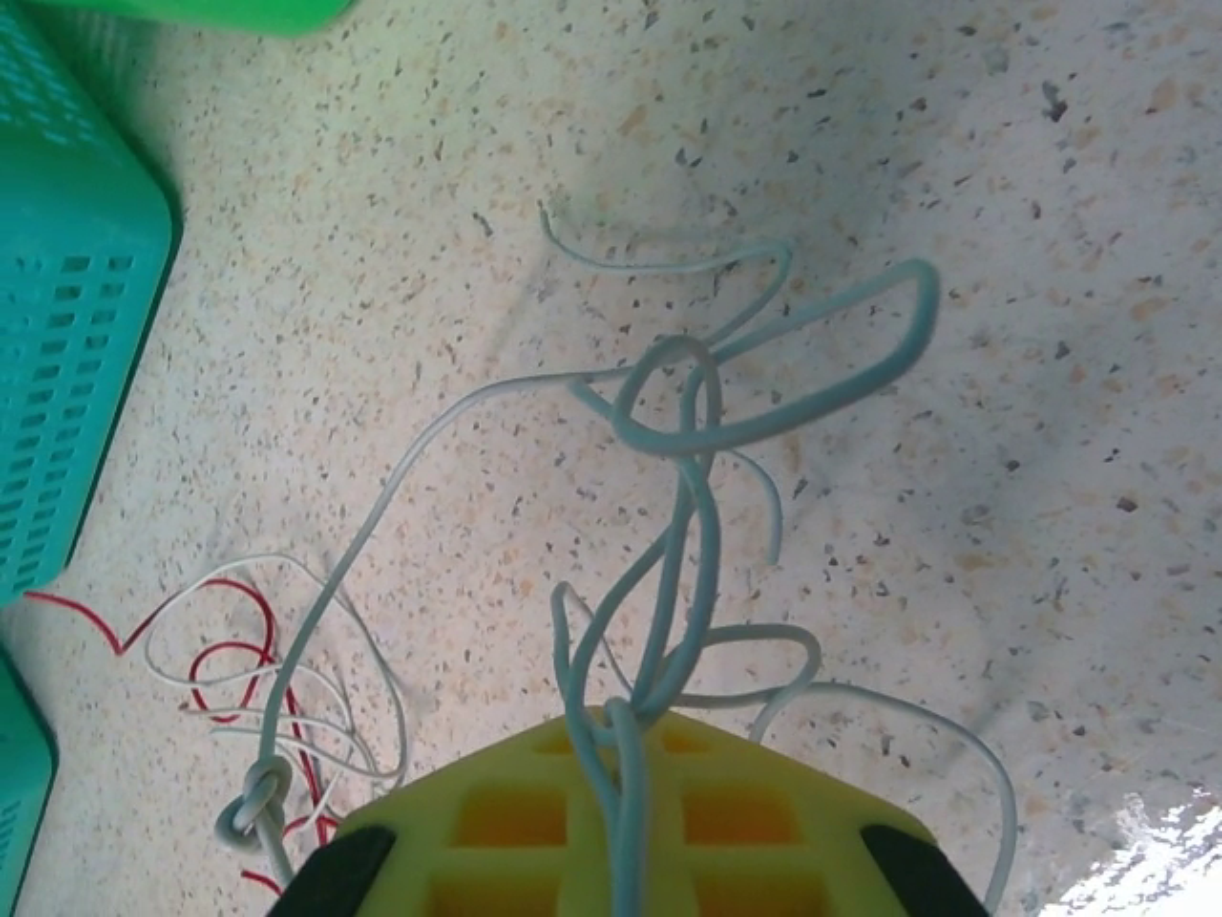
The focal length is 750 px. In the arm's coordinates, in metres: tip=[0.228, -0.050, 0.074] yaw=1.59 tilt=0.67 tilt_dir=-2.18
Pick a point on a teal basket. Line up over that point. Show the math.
Teal basket: pixel (86, 230)
Spot straight below the gripper: (799, 616)
Offset right in the picture ~ -0.201 m
Offset up in the picture ~ 0.094 m
Picture right, in the arm's axes = (cos(yaw), sin(yaw)) = (cos(1.59), sin(1.59)) = (-0.019, 1.000)
Picture up, in the arm's axes = (-sin(yaw), cos(yaw)) = (-1.000, -0.019)
Move = offset right * picture right + offset up * picture up = -0.201 * (-0.019, 1.000) + 0.094 * (-1.000, -0.019) = (-0.090, -0.203) m
Goal = tip + move = (0.228, -0.050) + (-0.090, -0.203) = (0.138, -0.253) m
Distance to move = sqrt((-0.090)**2 + (-0.203)**2) = 0.222 m
Lined up before the move (within 0.02 m)? 0.222 >= 0.02, so no
